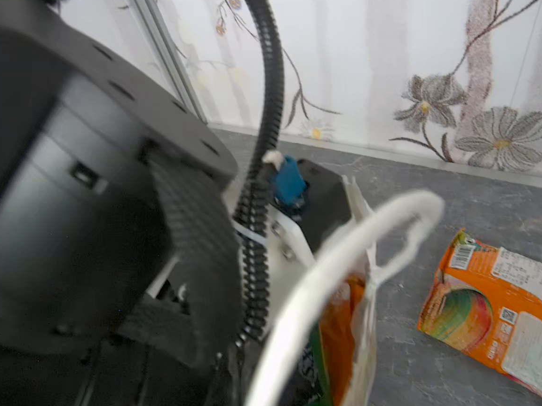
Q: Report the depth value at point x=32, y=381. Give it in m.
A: 0.087 meters
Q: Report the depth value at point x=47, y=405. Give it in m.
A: 0.090 meters
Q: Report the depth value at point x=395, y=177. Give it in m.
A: 0.518 meters
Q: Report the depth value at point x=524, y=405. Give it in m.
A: 0.328 meters
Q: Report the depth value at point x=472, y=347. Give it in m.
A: 0.346 meters
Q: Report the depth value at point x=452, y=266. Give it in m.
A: 0.393 meters
